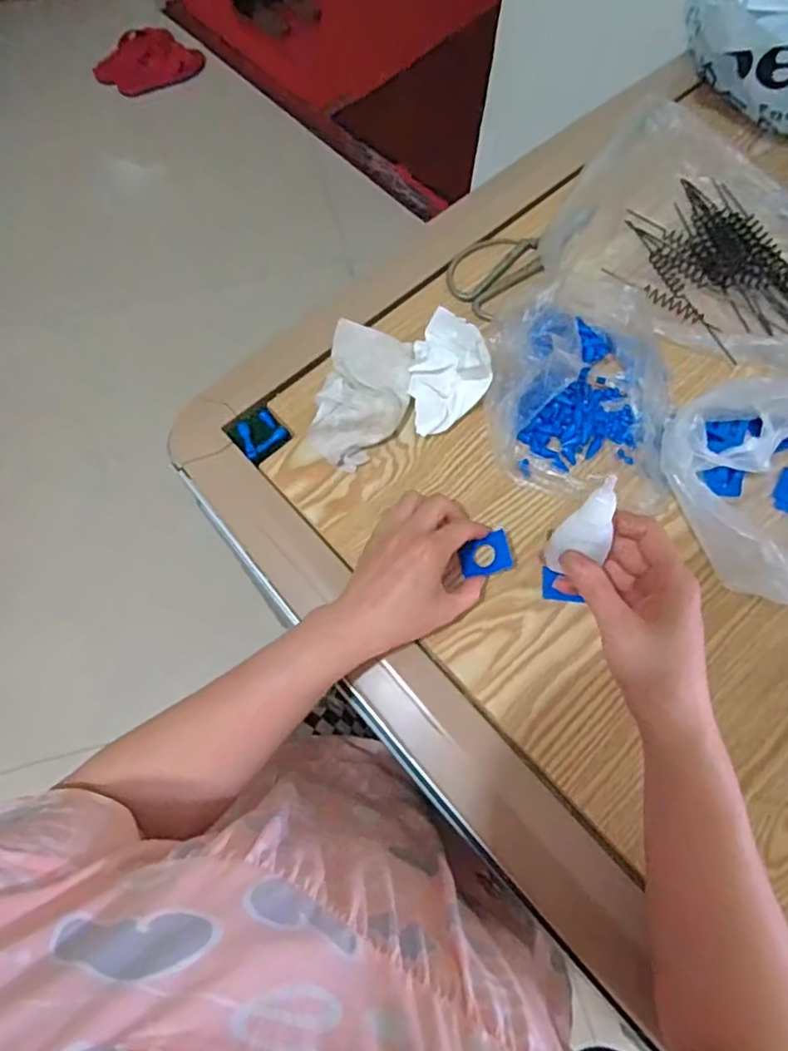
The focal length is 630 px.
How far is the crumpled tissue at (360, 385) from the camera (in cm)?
51.9
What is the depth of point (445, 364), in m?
0.479
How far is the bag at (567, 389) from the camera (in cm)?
51.1
